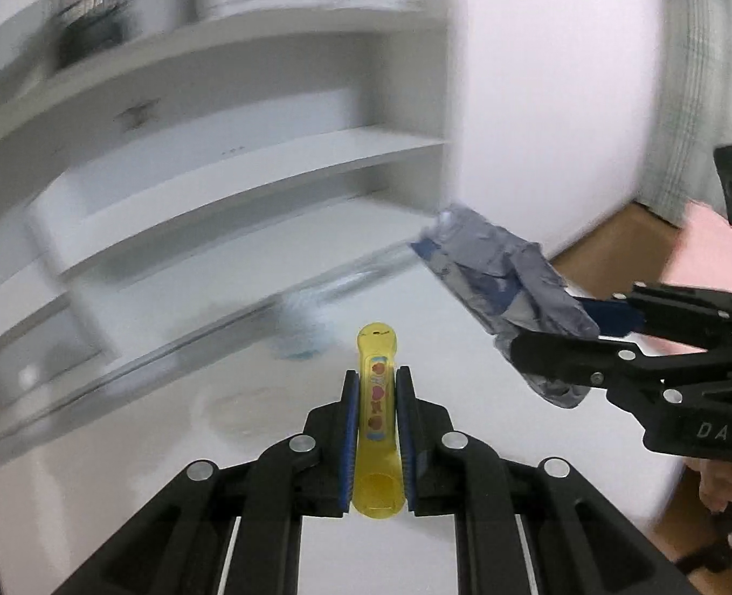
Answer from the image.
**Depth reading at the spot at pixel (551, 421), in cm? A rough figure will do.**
24 cm

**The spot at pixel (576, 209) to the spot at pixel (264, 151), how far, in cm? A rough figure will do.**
139 cm

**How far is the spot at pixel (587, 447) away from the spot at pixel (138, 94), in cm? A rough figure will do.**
60 cm

